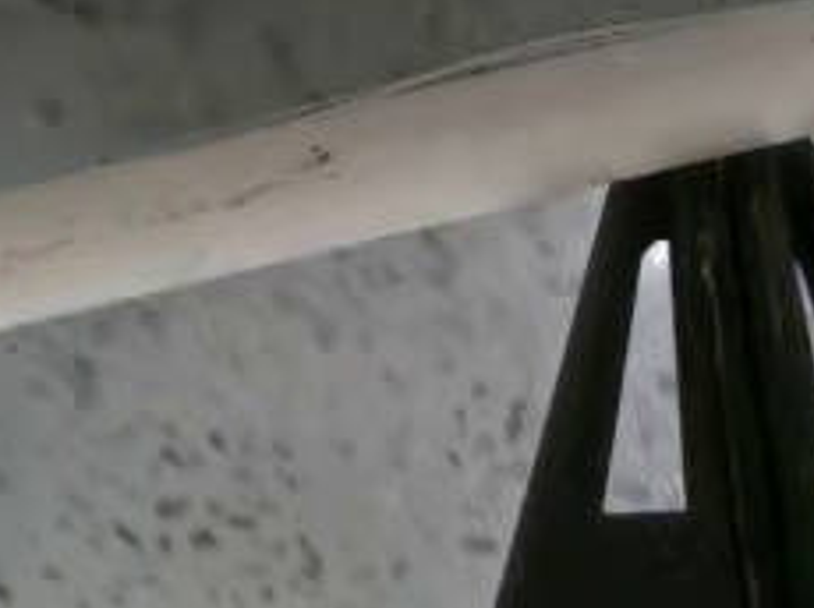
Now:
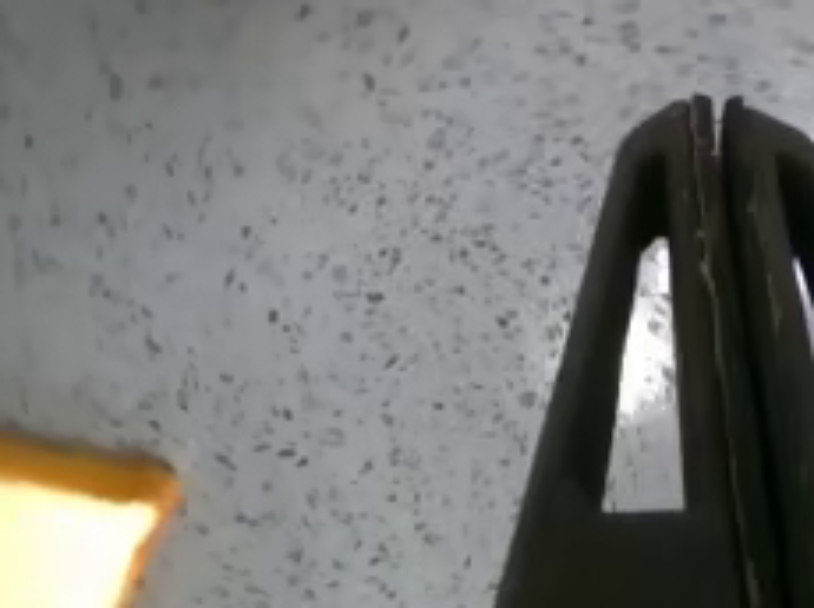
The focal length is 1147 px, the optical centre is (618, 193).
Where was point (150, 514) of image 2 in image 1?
out of view
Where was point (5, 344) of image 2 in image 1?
out of view
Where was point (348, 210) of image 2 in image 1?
out of view
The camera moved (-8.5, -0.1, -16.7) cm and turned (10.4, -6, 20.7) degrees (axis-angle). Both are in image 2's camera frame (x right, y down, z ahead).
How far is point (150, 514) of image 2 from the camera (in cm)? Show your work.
Match in image 1: out of view, so can't triangulate
Depth by eye ≈ 27.5 cm
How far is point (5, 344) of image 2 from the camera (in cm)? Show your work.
Match in image 1: out of view, so can't triangulate
Depth by eye ≈ 28.1 cm
